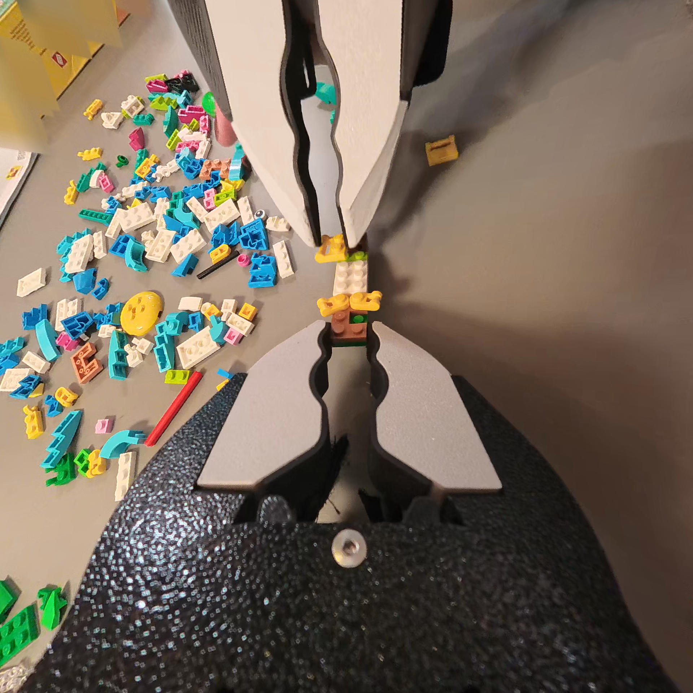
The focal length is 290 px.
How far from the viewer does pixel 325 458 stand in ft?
0.248

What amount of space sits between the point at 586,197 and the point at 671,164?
37mm

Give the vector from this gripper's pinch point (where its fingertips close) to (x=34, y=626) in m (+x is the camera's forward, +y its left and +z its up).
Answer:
(0.004, 0.159, -0.151)

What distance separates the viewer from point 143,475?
2.54 inches

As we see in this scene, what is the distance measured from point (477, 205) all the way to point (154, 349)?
202 mm

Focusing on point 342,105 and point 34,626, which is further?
point 34,626

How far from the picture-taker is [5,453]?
0.191m

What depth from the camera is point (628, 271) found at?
0.126 m

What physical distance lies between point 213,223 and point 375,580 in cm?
21.9

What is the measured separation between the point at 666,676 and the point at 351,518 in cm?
10.0

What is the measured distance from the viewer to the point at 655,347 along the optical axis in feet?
0.380

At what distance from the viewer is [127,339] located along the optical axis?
193 millimetres

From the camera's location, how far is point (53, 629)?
0.477 ft

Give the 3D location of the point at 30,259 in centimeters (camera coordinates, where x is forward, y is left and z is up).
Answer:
(25.3, 27.5, 7.6)

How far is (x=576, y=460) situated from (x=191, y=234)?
247 mm

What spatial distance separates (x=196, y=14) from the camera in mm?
97

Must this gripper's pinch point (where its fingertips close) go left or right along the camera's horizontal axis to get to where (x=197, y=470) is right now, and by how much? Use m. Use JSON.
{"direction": "left", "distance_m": 0.034}

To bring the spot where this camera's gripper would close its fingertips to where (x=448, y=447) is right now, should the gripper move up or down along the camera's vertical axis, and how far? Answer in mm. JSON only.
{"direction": "down", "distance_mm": 34}

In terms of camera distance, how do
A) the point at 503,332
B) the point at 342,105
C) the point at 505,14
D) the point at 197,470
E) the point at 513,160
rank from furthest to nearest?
the point at 505,14 > the point at 513,160 > the point at 503,332 > the point at 342,105 > the point at 197,470

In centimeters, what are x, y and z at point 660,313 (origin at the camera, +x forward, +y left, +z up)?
(11.9, -12.8, 1.3)

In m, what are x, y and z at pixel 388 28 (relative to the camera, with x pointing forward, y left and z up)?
(0.091, -0.013, 0.100)

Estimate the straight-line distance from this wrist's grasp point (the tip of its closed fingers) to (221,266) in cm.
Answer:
10.5

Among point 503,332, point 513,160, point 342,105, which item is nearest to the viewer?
point 342,105

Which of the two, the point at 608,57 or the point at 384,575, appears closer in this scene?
the point at 384,575

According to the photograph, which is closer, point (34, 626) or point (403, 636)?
point (403, 636)

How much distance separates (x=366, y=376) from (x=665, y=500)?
0.383 feet

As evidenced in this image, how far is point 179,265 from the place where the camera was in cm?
19.5
